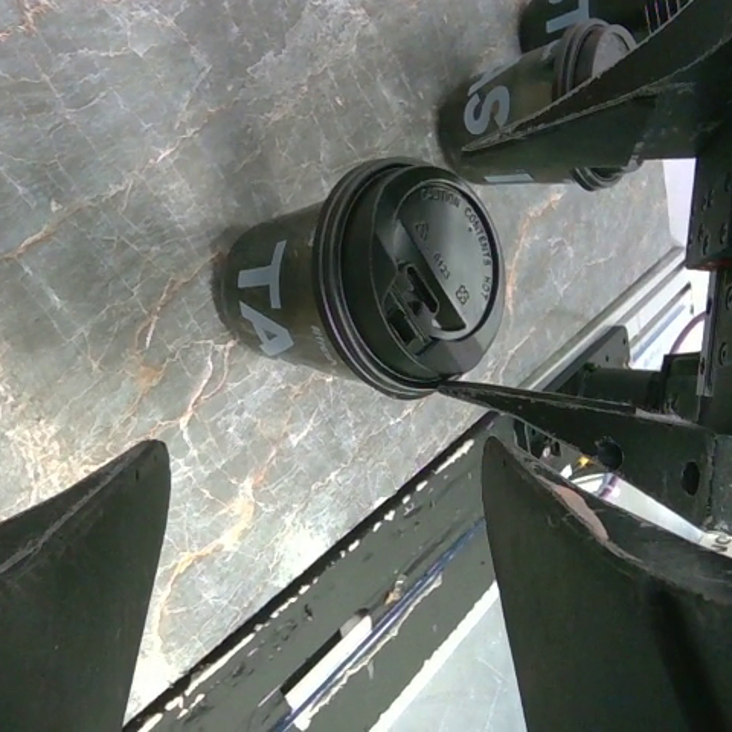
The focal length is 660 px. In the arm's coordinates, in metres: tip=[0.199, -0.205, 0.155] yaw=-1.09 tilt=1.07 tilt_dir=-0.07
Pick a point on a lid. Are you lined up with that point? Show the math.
Lid: at (421, 247)
Spot straight below the gripper: (61, 407)
Gap right in the image ≈ 0.089 m
Gap up in the image ≈ 0.058 m
Image right, in the arm's axes = (cos(yaw), sin(yaw)) = (cos(-1.09), sin(-1.09)) = (0.462, -0.887)
Image up, in the arm's axes = (-sin(yaw), cos(yaw)) = (0.887, 0.462)
Move = gap right · image right + gap up · image up = 0.089 · (0.462, -0.887) + 0.058 · (0.887, 0.462) = (0.093, -0.052) m
Target = tip + move = (0.199, -0.205) + (0.093, -0.052) = (0.292, -0.257) m
Distance to move = √(0.093² + (-0.052)²) = 0.107 m
Lined up (within 0.02 m)? 0.107 ≥ 0.02, so no
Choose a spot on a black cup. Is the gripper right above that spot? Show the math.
Black cup: at (362, 281)
Spot straight below the gripper: (61, 407)
Gap right in the image ≈ 0.060 m
Gap up in the image ≈ 0.044 m
Image right, in the arm's axes = (cos(yaw), sin(yaw)) = (cos(-1.09), sin(-1.09)) = (0.462, -0.887)
Image up, in the arm's axes = (-sin(yaw), cos(yaw)) = (0.887, 0.462)
Move = gap right · image right + gap up · image up = 0.060 · (0.462, -0.887) + 0.044 · (0.887, 0.462) = (0.067, -0.033) m
Target = tip + move = (0.199, -0.205) + (0.067, -0.033) = (0.266, -0.238) m
Distance to move = √(0.067² + (-0.033)²) = 0.075 m
Lined up (within 0.02 m)? 0.075 ≥ 0.02, so no
